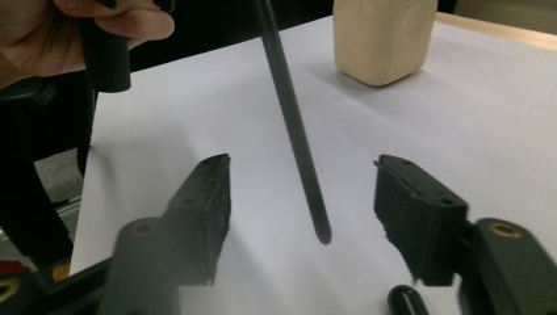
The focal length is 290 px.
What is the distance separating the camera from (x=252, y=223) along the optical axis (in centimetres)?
19.7

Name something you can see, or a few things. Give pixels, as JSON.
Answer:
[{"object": "pen", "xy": [293, 131]}]

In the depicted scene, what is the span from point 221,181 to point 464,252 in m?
0.067

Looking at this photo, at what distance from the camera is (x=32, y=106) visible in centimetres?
32.2

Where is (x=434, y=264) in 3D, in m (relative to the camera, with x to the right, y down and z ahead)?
(0.040, 0.028, 0.073)

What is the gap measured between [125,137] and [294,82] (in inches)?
8.01

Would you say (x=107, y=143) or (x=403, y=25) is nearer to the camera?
(x=403, y=25)

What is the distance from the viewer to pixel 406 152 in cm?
22.7

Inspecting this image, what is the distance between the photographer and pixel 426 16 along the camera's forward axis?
273mm

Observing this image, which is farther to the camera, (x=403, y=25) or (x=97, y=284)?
(x=403, y=25)

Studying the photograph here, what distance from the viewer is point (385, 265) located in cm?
16.1

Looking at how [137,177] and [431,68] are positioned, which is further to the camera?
[431,68]

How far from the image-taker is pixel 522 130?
0.227 m

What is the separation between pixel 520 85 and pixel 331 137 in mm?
192

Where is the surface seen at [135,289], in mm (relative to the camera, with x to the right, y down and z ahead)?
(-25, 23, 50)

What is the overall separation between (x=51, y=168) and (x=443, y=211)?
1867 mm

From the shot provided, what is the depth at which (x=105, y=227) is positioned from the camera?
214 millimetres

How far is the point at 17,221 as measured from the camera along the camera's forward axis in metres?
0.395
